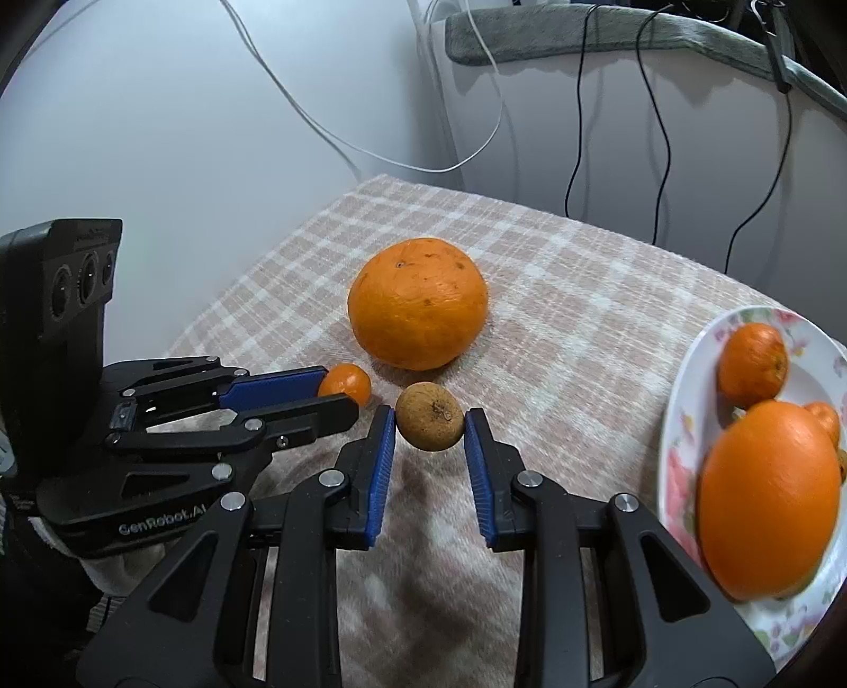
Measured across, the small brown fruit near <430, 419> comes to 0.024 metres.
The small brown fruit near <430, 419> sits 0.112 metres from the camera.
